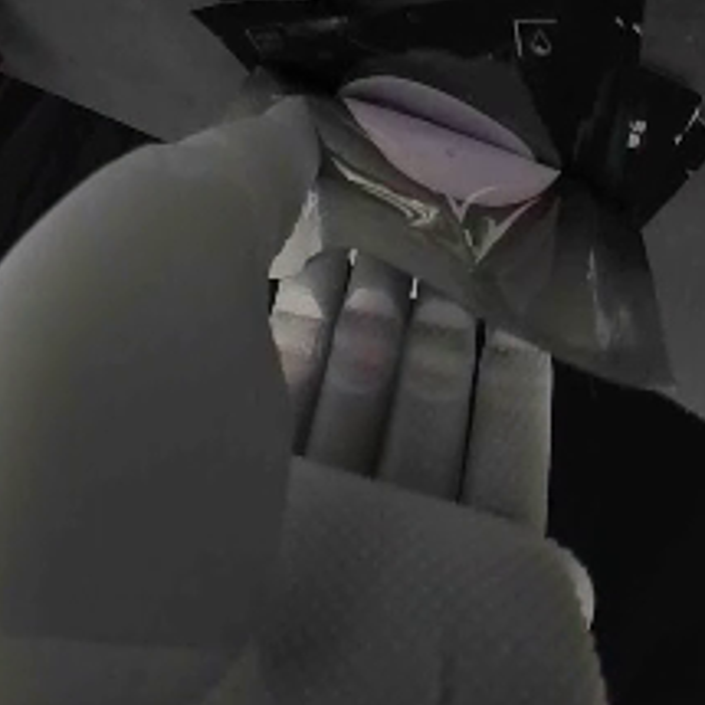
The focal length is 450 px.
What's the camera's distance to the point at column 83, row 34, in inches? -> 9.5 in.
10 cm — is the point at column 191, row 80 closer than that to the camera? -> Nope.
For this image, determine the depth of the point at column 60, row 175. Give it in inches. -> 30.6 in.
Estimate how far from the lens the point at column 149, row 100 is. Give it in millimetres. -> 296 mm.
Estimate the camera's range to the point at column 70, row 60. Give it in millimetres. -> 299 mm.
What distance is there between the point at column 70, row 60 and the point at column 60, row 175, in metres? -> 0.620 m.
